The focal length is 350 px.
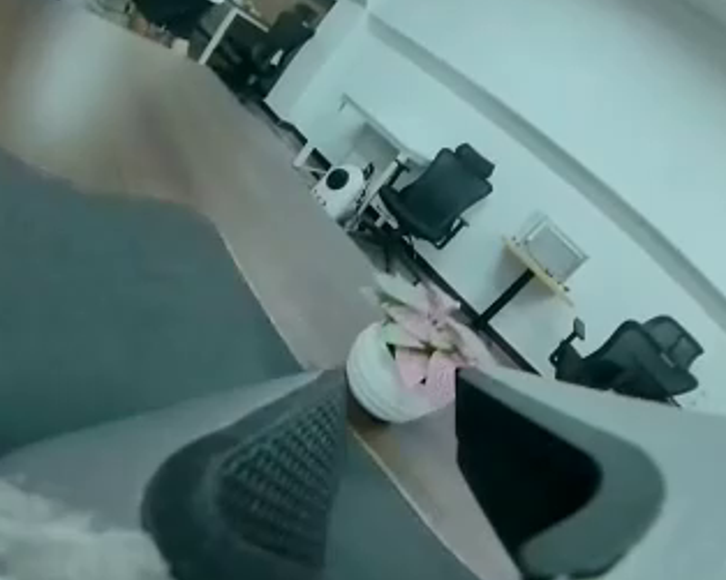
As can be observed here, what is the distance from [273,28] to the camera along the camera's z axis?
2479mm

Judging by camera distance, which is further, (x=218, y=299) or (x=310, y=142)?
(x=310, y=142)

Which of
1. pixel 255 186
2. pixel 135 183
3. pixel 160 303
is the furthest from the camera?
pixel 255 186

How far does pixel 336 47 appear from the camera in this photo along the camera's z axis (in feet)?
8.766

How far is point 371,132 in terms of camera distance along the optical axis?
2822 mm

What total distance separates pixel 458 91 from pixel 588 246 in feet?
5.087

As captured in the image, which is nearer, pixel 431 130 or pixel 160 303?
pixel 160 303

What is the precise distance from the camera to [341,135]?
9.721 feet

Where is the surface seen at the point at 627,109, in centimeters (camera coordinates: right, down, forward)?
(182.7, -113.3, 177.8)

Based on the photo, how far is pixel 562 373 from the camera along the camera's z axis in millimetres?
1834

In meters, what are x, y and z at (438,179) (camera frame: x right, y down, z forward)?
(0.543, -0.785, 2.375)

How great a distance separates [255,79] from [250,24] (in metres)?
0.602

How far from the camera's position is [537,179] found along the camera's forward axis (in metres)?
2.251

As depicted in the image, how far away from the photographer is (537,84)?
6.636ft

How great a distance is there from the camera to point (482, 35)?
83.01 inches

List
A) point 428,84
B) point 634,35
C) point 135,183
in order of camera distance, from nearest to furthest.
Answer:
point 135,183
point 634,35
point 428,84

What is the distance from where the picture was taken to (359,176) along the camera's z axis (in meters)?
2.249

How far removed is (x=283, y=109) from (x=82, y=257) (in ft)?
11.307

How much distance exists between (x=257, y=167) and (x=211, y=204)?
12.3cm

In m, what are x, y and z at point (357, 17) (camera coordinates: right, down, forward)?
(-0.090, -2.443, 2.521)

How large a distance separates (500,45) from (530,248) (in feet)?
5.214

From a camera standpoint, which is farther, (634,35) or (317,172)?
(317,172)

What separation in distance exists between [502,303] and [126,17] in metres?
4.124
